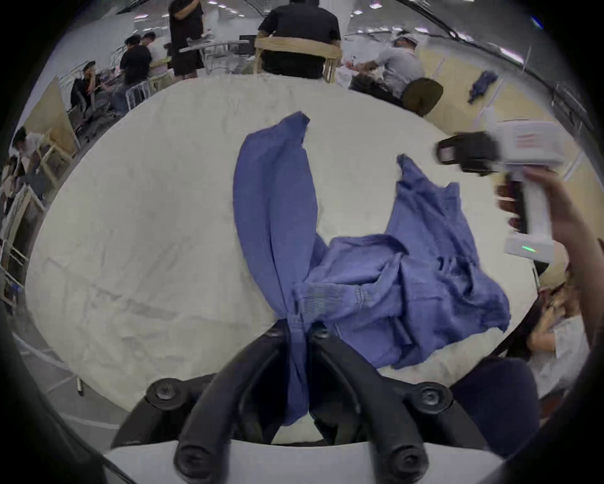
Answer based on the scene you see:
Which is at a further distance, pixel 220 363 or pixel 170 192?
pixel 170 192

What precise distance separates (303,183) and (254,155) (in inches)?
3.62

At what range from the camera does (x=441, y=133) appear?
0.764 meters

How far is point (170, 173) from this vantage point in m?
0.211

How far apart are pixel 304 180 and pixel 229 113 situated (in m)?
0.287

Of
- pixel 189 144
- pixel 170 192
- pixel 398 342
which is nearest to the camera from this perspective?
pixel 398 342

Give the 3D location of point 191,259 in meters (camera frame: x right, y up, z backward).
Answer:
(-0.116, -0.017, -0.164)

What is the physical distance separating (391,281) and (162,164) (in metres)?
0.372

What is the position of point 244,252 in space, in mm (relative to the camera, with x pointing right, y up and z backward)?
(-59, -10, -178)

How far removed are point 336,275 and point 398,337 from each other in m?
0.100

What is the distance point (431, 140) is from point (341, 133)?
532mm

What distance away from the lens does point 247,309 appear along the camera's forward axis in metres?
0.154

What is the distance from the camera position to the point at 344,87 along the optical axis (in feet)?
2.292

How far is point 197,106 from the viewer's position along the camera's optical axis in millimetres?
335

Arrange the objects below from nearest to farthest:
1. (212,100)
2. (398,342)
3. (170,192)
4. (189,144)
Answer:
(398,342) < (170,192) < (189,144) < (212,100)

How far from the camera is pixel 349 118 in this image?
1.335 ft

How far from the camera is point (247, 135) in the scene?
0.915 feet

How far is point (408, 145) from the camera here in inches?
16.06

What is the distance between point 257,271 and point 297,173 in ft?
0.480

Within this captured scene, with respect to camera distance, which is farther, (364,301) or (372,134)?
(372,134)

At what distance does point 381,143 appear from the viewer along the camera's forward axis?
0.361 metres

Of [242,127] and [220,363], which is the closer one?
[220,363]

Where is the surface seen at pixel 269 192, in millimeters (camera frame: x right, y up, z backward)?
(-41, 63, -215)
